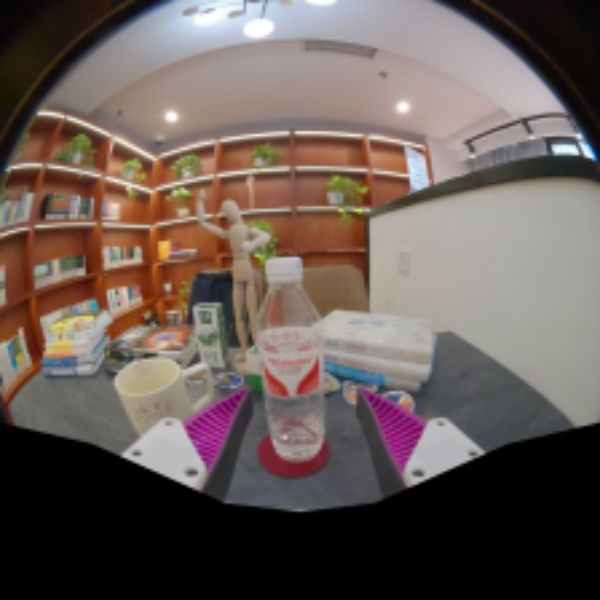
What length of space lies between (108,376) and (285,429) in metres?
0.445

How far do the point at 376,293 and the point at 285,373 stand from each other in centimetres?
111.8

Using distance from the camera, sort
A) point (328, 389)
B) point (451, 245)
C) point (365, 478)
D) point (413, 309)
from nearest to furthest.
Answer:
1. point (365, 478)
2. point (328, 389)
3. point (451, 245)
4. point (413, 309)

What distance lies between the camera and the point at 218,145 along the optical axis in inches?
75.27

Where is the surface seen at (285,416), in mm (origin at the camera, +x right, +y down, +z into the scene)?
(-14, 109, 198)

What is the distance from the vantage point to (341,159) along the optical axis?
213.2 cm

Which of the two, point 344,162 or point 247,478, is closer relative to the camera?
point 247,478

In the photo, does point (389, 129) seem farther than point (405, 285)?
Yes

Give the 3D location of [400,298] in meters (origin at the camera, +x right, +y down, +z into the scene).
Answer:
(0.416, -0.002, 0.919)

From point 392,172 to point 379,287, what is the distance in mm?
1687

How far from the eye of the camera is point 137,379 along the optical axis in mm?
228

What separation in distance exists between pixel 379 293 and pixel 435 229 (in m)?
0.590

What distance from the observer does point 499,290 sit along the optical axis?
0.366 m

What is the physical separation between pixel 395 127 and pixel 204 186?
7.124 feet

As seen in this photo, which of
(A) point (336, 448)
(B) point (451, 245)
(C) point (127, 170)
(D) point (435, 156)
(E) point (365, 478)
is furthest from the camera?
(D) point (435, 156)

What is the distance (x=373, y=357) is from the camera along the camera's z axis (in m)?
0.374

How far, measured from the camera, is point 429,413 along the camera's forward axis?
0.277 meters

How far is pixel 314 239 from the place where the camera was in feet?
7.624

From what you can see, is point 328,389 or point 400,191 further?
point 400,191

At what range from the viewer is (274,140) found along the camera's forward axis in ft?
6.742

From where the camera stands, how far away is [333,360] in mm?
407

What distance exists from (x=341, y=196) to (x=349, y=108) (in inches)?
37.88

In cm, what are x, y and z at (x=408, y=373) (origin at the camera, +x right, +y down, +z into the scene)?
(17.1, 11.8, 33.1)
